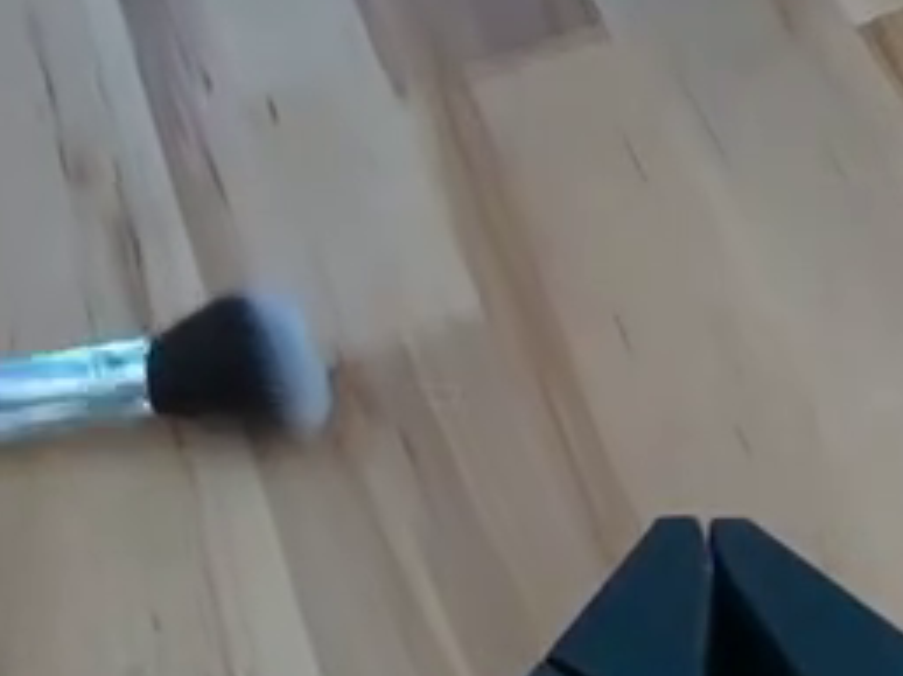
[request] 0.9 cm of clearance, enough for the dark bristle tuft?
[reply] No
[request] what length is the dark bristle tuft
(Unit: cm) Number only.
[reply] 2.8
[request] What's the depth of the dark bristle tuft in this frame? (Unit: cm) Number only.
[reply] 17.8
